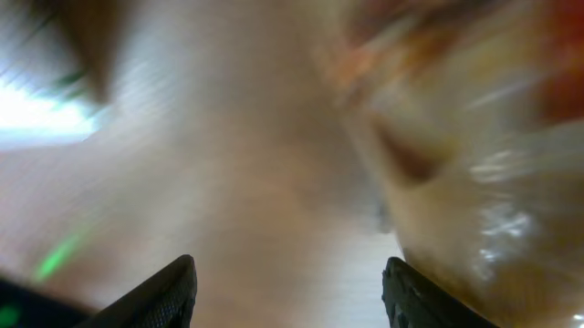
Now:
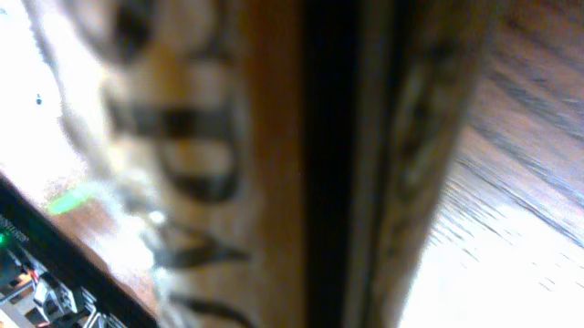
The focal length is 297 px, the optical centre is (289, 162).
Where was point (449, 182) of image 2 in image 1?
out of view
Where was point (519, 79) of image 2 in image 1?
out of view
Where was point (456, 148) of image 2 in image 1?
out of view
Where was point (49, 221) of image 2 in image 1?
[40, 291]
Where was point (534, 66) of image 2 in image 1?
out of view
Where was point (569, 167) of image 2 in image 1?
out of view
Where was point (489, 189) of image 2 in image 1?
out of view
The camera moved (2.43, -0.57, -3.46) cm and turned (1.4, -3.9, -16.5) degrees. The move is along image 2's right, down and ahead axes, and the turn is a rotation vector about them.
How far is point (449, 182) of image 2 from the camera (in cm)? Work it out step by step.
Same point in image 1: out of view, so can't triangulate
Depth by eye ~ 8.8 cm
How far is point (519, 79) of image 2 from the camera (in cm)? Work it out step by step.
Same point in image 1: out of view, so can't triangulate
Depth by eye ~ 7.0 cm
